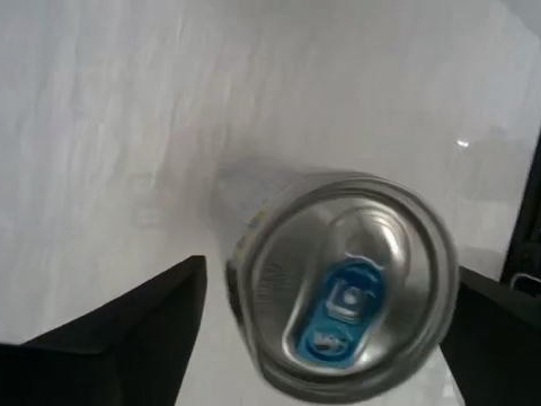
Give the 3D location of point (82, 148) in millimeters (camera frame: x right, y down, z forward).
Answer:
(-98, -29, 192)

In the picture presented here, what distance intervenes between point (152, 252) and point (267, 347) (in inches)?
5.33

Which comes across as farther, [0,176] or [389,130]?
[389,130]

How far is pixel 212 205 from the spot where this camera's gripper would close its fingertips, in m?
0.109

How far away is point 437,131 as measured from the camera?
22.4cm

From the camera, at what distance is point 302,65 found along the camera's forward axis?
0.205m

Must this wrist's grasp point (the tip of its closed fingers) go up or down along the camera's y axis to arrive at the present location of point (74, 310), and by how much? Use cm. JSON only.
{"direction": "down", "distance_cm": 4.0}

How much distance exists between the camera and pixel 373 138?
0.715 feet

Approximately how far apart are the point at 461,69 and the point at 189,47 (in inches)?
6.38

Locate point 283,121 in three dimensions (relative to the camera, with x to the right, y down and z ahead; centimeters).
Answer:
(0.7, -4.6, 20.7)

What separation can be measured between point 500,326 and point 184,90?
17.7 centimetres

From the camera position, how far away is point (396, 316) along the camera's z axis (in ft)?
0.288

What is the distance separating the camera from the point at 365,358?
0.288 ft

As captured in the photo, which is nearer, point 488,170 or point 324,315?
point 324,315

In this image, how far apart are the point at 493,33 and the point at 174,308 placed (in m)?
0.247

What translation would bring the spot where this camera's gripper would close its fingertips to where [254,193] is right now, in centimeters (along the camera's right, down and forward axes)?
(-2.1, -2.6, 10.1)

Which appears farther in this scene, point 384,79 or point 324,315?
point 384,79

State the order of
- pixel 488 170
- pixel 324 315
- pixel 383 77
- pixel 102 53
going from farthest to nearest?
pixel 488 170, pixel 383 77, pixel 102 53, pixel 324 315

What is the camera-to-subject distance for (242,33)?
0.197 metres

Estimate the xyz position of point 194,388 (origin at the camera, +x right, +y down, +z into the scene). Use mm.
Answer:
(-47, 113, 221)

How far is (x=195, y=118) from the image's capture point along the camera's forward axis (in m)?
0.199

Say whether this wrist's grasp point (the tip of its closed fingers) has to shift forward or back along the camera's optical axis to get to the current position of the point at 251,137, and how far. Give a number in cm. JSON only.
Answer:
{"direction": "forward", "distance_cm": 9.6}

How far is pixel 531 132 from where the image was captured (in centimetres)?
23.6

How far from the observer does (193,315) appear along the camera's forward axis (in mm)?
95

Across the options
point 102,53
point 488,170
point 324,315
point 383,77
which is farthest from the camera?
point 488,170

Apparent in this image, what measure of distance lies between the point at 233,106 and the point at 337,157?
6.7 cm

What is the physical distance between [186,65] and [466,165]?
7.10 inches
